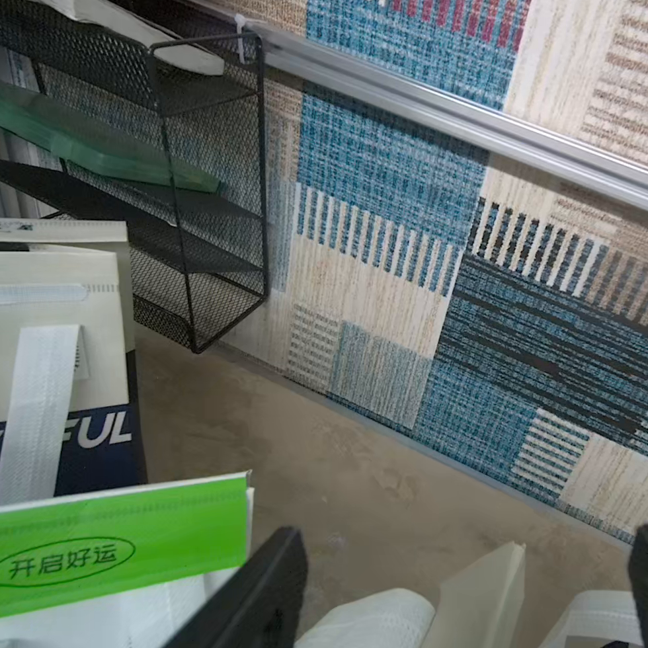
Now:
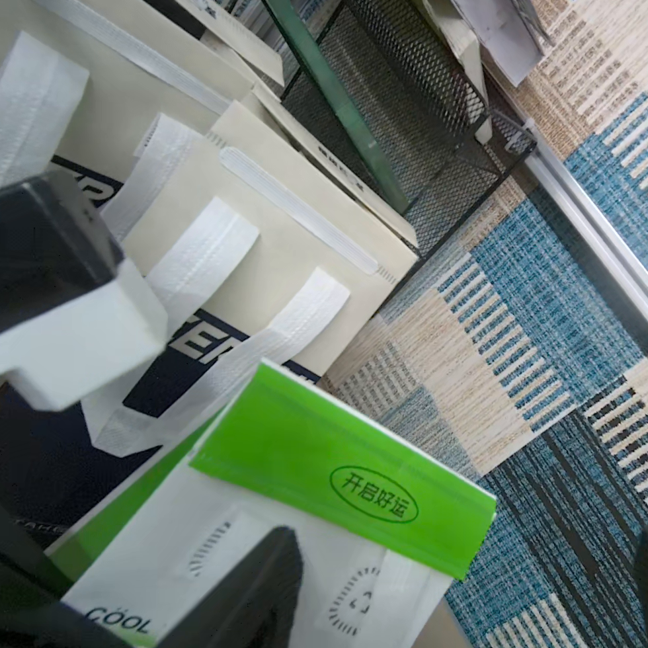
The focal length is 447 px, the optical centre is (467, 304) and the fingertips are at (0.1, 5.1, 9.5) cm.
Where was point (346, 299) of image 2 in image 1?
[79, 333]
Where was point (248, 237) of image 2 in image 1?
out of view
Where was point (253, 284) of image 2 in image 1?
out of view
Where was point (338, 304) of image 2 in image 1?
[72, 342]
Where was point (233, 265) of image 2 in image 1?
out of view
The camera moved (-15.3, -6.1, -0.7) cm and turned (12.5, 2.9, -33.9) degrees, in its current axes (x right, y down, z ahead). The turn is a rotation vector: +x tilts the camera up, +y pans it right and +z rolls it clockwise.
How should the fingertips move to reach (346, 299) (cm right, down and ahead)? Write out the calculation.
Match in image 1: (79, 333)
Lens distortion: small
Corrected for the turn = (79, 333) rotated by (-12.5, -2.9, 33.9) degrees = (70, 193)
Parallax in x = 70 − 346 = -276 px
Pixels from centre = 70 − 467 = -397 px
Depth = (focal length × move right − pixels from centre × move ahead) ÷ parallax = (447 × (-15.3) − (-397) × (-0.7)) ÷ (-276) = (-6839.1 − 277.9) ÷ (-276) = -7117 ÷ (-276) = 25.8 cm
Right of the camera = (x − centre x) × depth ÷ focal length = (346 − 467) × 25.8 ÷ 447 = -7.0 cm
Down from the camera = (y − centre y) × depth ÷ focal length = (299 − 304) × 25.8 ÷ 447 = -0.3 cm
Offset = (right, down, depth) − fingertips = (-7.0, -0.3, 25.8) − (0.1, 5.1, 9.5) = (-7.1, -5.4, 16.3) cm
Between the fingers? no
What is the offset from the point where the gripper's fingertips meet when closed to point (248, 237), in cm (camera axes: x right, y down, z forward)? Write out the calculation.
Match in image 1: out of view, so can't triangulate
Depth by eye ≈ 21.9 cm
Right of the camera ≈ -10.8 cm
Down from the camera ≈ -3.1 cm
Offset = (right, down, depth) − fingertips = (-10.8, -3.1, 21.9) − (0.1, 5.1, 9.5) = (-10.9, -8.2, 12.4) cm
Between the fingers? no
